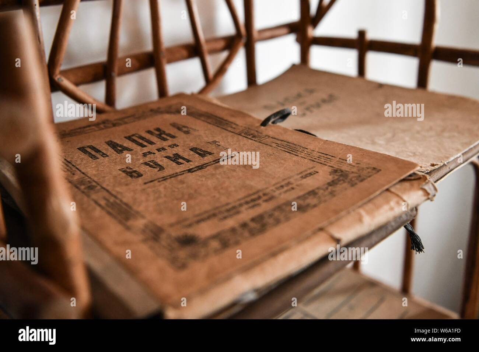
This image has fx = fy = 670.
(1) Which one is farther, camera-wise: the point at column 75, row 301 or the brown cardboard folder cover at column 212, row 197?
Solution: the brown cardboard folder cover at column 212, row 197
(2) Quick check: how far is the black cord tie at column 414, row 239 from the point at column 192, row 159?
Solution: 20.6cm
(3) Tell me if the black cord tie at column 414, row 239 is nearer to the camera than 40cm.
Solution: no
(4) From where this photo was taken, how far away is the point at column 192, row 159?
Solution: 60.0cm
